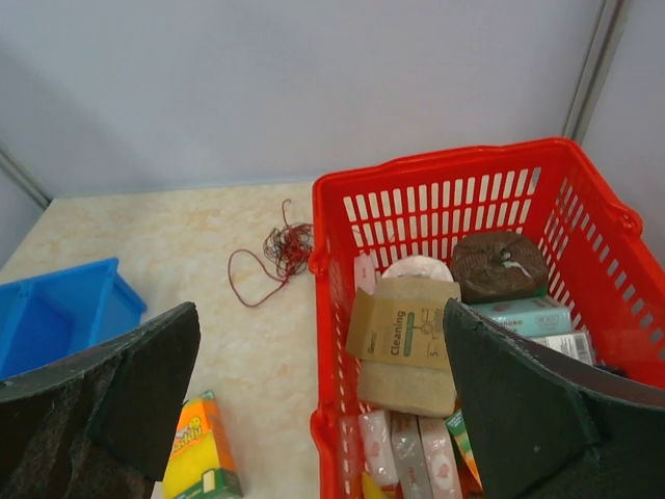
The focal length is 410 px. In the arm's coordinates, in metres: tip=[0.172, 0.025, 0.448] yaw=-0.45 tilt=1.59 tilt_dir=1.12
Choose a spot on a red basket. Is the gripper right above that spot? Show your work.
Red basket: pixel (405, 207)
Spot straight below the gripper: (381, 489)
Offset right in the image ≈ 0.061 m
Offset up in the image ≈ 0.315 m
Image right, in the arm's axes = (cos(yaw), sin(yaw)) = (cos(-0.45), sin(-0.45)) = (0.900, -0.435)
Image up, in the arm's axes = (-sin(yaw), cos(yaw)) = (0.435, 0.900)
Move = offset right · image right + offset up · image up = 0.061 · (0.900, -0.435) + 0.315 · (0.435, 0.900) = (0.192, 0.257) m
New position = tip + move = (0.172, 0.025) + (0.192, 0.257) = (0.364, 0.282) m
Distance to move = √(0.192² + 0.257²) = 0.321 m
Lined up (within 0.02 m)? 0.321 ≥ 0.02, so no
